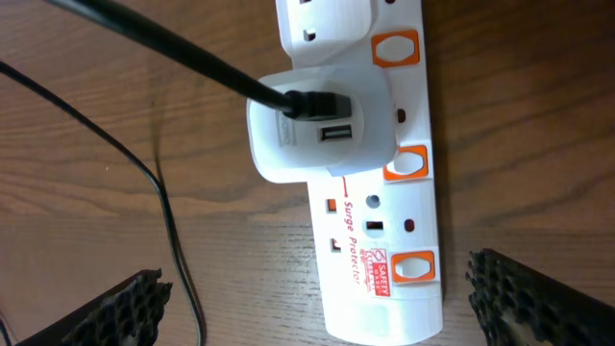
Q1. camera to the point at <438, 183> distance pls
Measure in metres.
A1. That's 0.170 m.

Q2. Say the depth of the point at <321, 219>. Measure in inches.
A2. I'd say 6.8 in.

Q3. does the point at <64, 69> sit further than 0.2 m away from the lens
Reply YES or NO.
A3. YES.

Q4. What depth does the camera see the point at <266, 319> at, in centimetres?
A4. 23.1 cm from the camera.

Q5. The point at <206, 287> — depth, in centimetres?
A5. 24.9 cm or so.

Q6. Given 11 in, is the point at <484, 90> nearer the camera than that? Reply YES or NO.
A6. YES.

